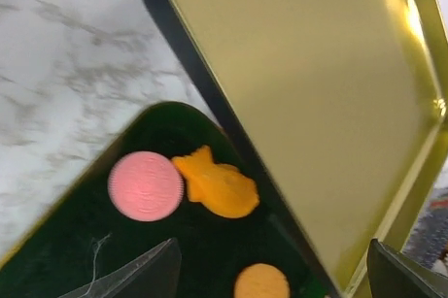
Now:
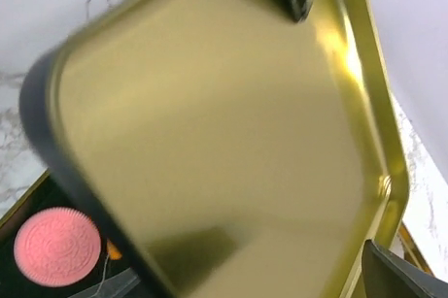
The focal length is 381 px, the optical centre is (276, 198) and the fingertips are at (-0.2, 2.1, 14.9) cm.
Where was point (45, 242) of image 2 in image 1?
[133, 181]
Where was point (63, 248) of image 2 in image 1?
[149, 187]
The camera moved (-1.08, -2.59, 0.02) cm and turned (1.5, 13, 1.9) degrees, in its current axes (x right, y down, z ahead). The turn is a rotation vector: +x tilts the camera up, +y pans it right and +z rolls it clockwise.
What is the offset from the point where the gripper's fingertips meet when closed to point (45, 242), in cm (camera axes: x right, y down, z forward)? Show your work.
In image 1: (133, 181)
Lens distortion: small
With the camera's turn undone = (133, 181) rotated by (-1.5, -13, -1.9) degrees = (23, 196)
Disparity in y = 196 − 242 = -46 px
Pixels from centre = 196 − 198 = -2 px
Depth = (focal length × move down − pixels from centre × move ahead) / disparity = (381 × (-2.59) − (-2) × 0.02) / (-46) = (-986.79 − (-0.04)) / (-46) = -986.75 / (-46) = 21.5 cm
Right of the camera ≈ -13.2 cm
Down from the camera ≈ 2.5 cm
Offset = (right, down, depth) − fingertips = (-13.2, 2.5, 21.5) − (-0.2, 2.1, 14.9) = (-13.0, 0.4, 6.6) cm
Between the fingers? no
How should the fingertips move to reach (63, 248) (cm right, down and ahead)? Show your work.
In image 1: (149, 187)
Lens distortion: small
With the camera's turn undone = (149, 187) rotated by (-1.5, -13, -1.9) degrees = (43, 203)
Disparity in y = 203 − 248 = -45 px
Pixels from centre = 203 − 198 = 5 px
Depth = (focal length × move down − pixels from centre × move ahead) / disparity = (381 × (-2.59) − 5 × 0.02) / (-45) = (-986.79 − 0.1) / (-45) = -986.89 / (-45) = 21.9 cm
Right of the camera ≈ -12.4 cm
Down from the camera ≈ 2.9 cm
Offset = (right, down, depth) − fingertips = (-12.4, 2.9, 21.9) − (-0.2, 2.1, 14.9) = (-12.2, 0.8, 7.0) cm
Between the fingers? no
